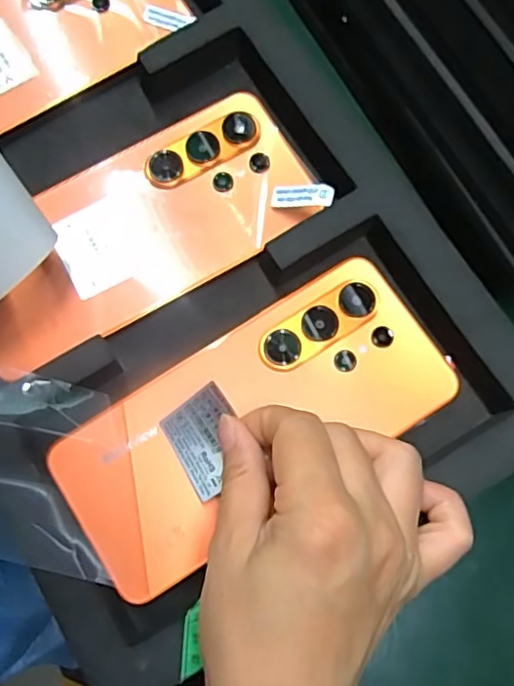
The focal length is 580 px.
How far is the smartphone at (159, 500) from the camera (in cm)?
24.8
